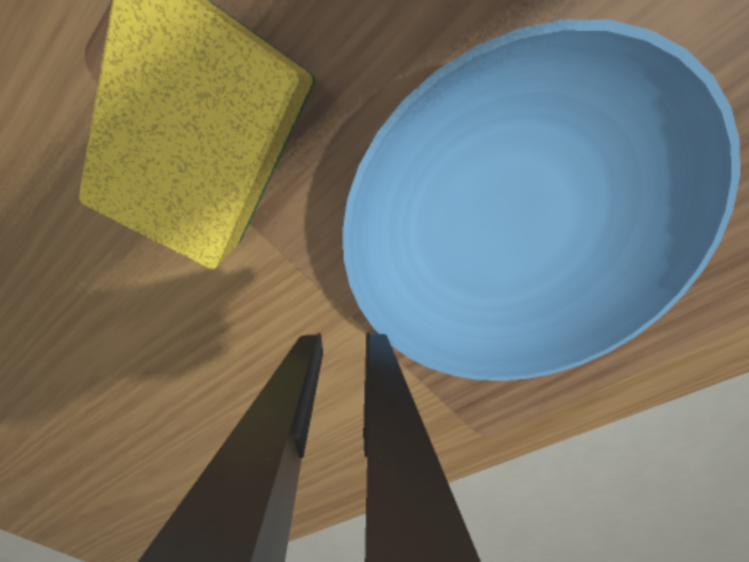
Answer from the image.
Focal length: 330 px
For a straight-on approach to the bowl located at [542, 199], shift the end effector 3.9 inches right and 0.5 inches up.
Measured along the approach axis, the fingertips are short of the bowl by 4.0 inches.
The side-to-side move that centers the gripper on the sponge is 2.7 inches left.
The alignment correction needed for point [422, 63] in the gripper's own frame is 1.2 inches right and 3.0 inches up.
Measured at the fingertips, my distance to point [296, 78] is 4.1 inches.
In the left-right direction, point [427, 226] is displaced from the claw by 1.6 inches right.
